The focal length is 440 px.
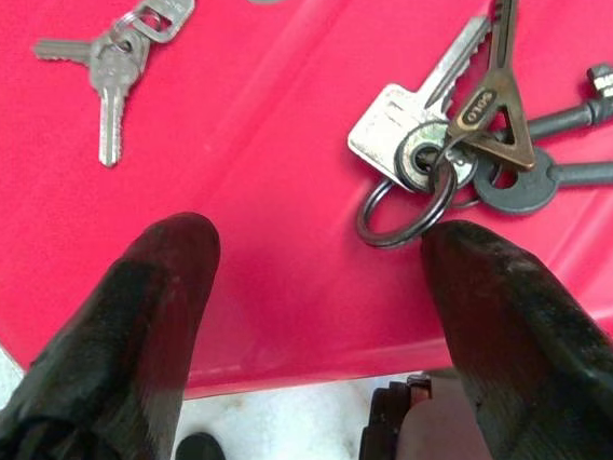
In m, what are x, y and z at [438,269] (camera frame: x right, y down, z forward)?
(0.028, 0.008, 0.092)

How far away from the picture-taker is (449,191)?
9.5 centimetres

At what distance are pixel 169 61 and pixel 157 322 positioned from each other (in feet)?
0.351

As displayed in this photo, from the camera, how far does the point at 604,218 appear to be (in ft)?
0.319

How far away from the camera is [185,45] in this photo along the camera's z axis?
14.0 cm

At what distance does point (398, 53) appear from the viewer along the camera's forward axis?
11.6 centimetres

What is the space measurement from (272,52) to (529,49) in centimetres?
6.9

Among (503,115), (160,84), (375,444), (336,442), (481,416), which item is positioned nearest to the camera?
(481,416)

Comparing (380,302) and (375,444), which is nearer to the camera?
(380,302)

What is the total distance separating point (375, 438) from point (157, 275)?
211 millimetres

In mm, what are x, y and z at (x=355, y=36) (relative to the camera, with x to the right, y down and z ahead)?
(14, -54, 121)

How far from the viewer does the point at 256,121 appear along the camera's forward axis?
0.128 metres

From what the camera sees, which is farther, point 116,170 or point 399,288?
point 116,170

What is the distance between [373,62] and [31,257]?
0.129 m

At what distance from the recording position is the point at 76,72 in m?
0.154

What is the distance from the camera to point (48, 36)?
15.9cm

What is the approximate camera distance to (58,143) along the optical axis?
0.492 feet

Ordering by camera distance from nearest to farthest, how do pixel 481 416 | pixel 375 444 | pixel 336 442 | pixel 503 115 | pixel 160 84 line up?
pixel 481 416 → pixel 503 115 → pixel 160 84 → pixel 375 444 → pixel 336 442

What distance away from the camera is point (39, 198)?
0.149 meters

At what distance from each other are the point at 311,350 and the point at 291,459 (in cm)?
48.0

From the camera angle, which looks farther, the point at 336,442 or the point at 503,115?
the point at 336,442

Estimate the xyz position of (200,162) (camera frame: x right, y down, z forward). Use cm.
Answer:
(-3.3, -2.1, 13.3)

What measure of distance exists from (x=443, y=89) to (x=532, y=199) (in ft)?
0.116
